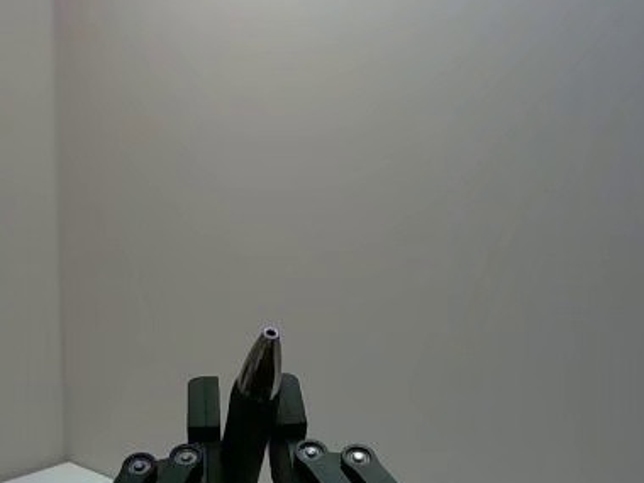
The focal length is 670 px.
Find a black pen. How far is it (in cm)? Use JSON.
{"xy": [251, 412], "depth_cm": 15.7}
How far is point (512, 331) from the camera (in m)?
0.547
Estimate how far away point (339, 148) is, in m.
0.654
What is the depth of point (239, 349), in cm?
74.3
